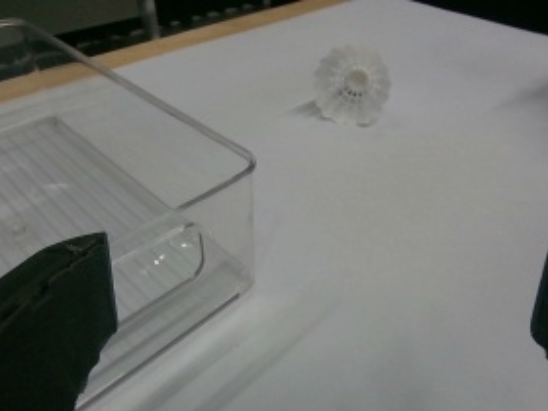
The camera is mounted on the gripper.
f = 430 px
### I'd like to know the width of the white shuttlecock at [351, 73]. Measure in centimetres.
5.9cm

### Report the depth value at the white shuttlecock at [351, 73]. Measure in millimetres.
344mm

